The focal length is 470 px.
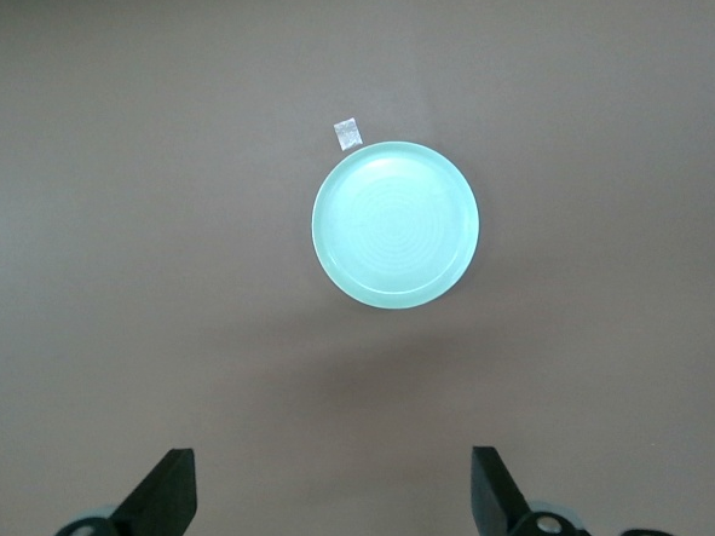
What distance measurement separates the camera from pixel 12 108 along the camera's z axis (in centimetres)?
52.3

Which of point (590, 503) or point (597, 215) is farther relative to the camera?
point (590, 503)

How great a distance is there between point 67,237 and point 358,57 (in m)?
0.39

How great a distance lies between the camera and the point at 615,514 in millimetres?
584

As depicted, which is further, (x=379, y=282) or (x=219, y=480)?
(x=219, y=480)

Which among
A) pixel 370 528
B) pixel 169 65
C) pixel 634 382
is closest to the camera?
pixel 169 65

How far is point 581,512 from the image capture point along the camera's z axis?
0.58 meters

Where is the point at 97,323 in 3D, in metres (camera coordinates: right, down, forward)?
(-0.312, 0.067, 0.561)

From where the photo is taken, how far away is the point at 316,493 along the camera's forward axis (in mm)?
590

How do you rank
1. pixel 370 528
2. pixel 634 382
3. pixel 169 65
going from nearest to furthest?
pixel 169 65
pixel 634 382
pixel 370 528

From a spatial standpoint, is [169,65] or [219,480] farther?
[219,480]

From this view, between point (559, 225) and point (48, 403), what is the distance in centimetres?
65.3

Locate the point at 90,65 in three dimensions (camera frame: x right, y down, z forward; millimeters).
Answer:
(-290, -219, 513)

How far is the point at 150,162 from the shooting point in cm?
52.9

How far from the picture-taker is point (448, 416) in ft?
1.87

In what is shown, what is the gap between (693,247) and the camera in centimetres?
53.0

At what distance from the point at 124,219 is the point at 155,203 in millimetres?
42

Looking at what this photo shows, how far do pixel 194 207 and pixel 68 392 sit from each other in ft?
0.94

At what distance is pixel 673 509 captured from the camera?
1.904 ft

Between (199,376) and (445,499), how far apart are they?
0.35 meters

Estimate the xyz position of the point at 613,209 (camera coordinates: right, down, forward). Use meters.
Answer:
(0.290, -0.066, 0.525)

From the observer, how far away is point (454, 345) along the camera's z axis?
1.824ft

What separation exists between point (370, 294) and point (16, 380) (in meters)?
0.45
